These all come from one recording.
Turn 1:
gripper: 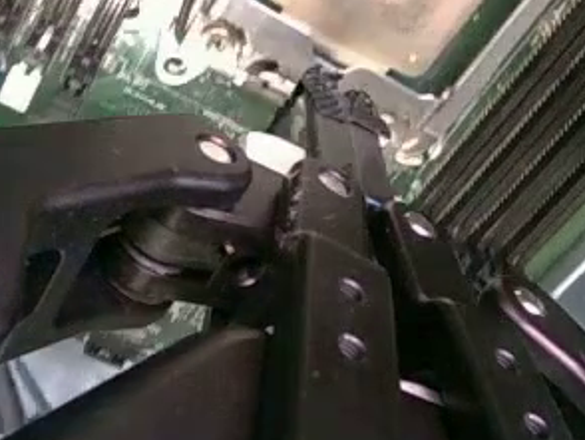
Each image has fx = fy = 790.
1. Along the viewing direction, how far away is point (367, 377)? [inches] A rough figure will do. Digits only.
3
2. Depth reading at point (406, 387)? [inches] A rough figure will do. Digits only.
4
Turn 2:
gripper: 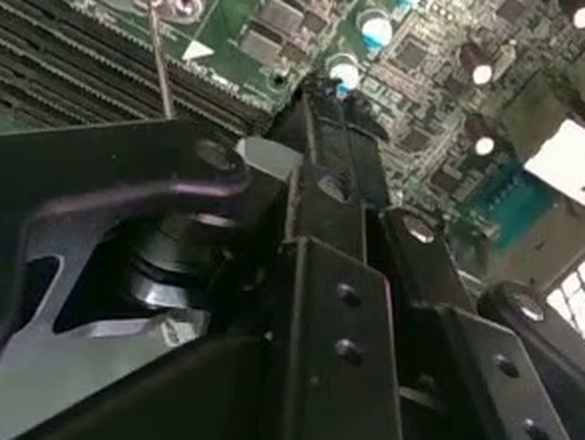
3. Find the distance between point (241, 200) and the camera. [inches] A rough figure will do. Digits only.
4
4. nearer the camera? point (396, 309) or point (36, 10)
point (396, 309)
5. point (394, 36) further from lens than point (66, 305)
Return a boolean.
True
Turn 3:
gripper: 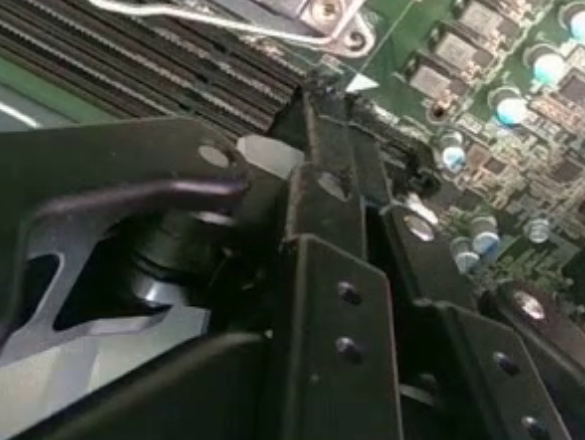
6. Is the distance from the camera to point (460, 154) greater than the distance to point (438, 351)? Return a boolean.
True
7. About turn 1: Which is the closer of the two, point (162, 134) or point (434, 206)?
point (162, 134)
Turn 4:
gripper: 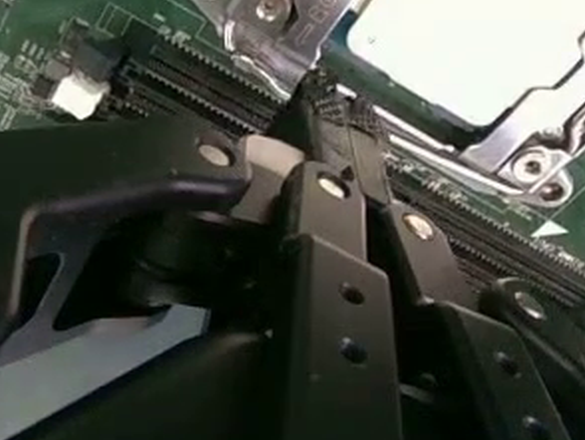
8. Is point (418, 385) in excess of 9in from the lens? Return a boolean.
False
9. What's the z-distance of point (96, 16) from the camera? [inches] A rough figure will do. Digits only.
7
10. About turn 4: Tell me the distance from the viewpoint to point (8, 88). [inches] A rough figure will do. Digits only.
7
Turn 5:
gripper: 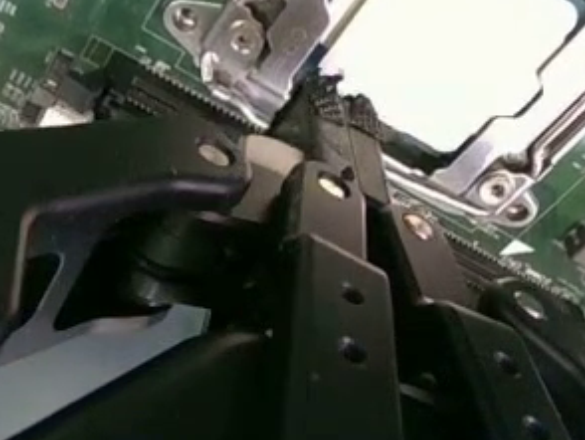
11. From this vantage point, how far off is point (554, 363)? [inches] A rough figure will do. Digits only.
4
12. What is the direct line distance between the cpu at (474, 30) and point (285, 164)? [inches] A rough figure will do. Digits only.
2
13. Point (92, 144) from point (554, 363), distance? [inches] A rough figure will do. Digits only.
3
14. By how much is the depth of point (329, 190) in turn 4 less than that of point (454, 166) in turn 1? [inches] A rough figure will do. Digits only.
3
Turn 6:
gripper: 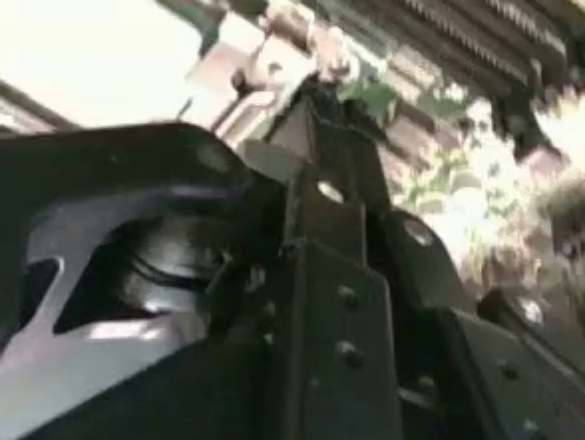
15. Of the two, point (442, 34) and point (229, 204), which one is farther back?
point (442, 34)
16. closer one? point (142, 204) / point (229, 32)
point (142, 204)
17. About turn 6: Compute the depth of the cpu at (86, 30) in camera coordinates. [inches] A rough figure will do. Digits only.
7
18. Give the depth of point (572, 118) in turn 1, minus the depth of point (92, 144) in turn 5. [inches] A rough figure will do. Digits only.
4
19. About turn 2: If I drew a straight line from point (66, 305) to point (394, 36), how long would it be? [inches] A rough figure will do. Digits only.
5
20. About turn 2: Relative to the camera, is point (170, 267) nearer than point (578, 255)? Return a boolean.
True
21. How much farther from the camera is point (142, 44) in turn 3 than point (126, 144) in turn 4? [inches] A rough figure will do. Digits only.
4
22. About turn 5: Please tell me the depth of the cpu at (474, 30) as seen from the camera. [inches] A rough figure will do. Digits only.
6
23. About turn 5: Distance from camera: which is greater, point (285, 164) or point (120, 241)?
point (285, 164)
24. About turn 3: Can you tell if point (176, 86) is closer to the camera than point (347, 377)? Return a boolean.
False
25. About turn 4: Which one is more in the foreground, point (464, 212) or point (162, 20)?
point (162, 20)
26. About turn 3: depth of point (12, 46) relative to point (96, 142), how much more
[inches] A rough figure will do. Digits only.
4
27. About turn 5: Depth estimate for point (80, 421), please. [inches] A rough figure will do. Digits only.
3
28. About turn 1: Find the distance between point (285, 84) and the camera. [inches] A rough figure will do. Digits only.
7
